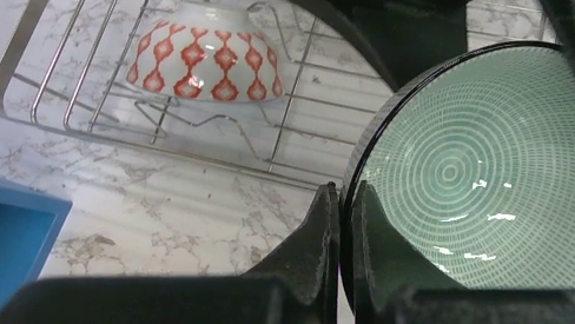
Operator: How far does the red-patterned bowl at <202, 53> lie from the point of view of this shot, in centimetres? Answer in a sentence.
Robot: Looking through the camera, the red-patterned bowl at <202, 53> is about 29.8 cm away.
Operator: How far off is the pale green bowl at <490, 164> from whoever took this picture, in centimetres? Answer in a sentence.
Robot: The camera is separated from the pale green bowl at <490, 164> by 17.4 cm.
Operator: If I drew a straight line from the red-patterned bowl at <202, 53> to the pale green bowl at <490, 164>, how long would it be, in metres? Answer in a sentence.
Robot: As the crow flies, the red-patterned bowl at <202, 53> to the pale green bowl at <490, 164> is 0.205 m.
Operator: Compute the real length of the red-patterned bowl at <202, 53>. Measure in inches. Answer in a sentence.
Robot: Along its longest axis, the red-patterned bowl at <202, 53> measures 3.7 in.
